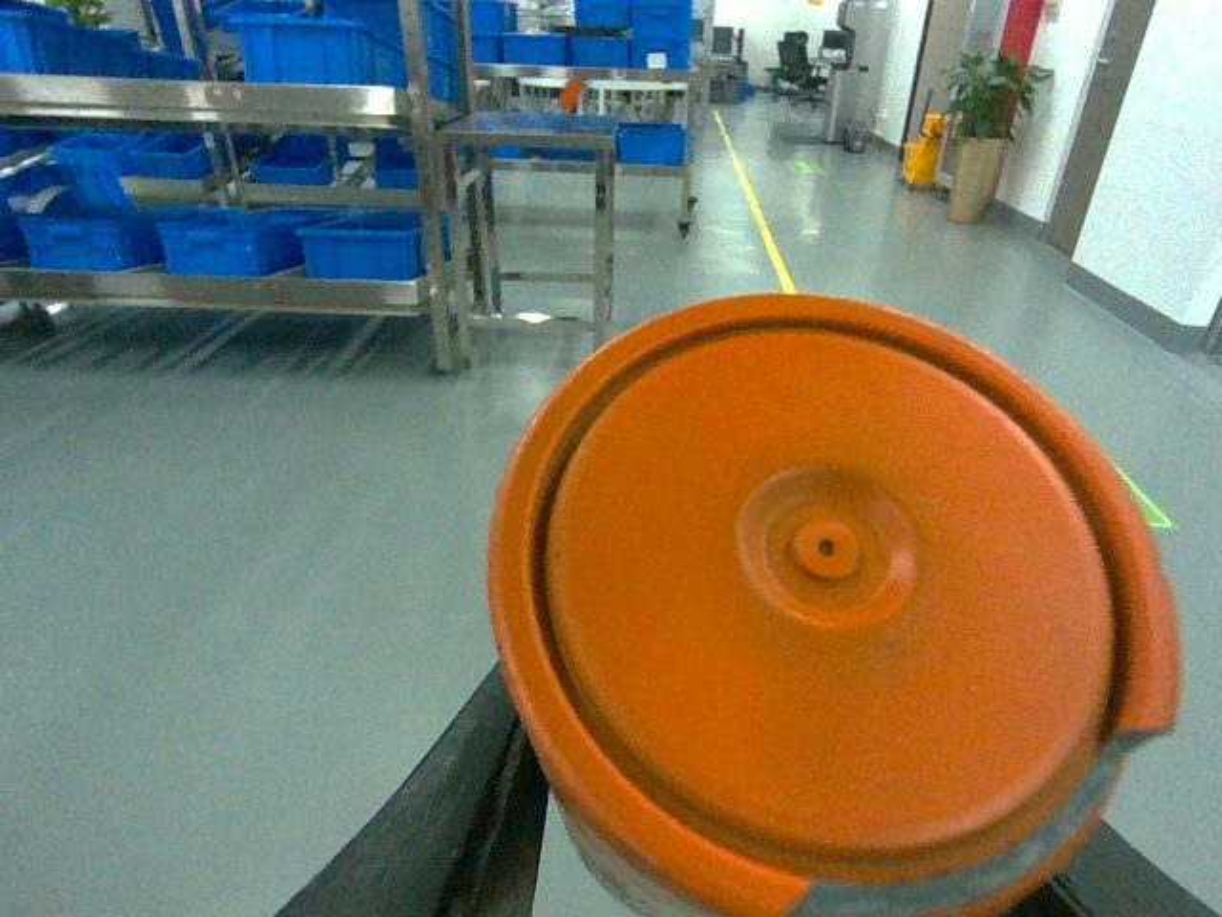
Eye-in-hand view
Would the orange cap at (833, 612) go between two walls 0.04 meters apart?
Answer: no
How far is the orange cap at (833, 612) from me, looking through this camera? Round it. Reply in plain English.
Answer: Measured from the camera, the orange cap at (833, 612) is 0.07 meters away.
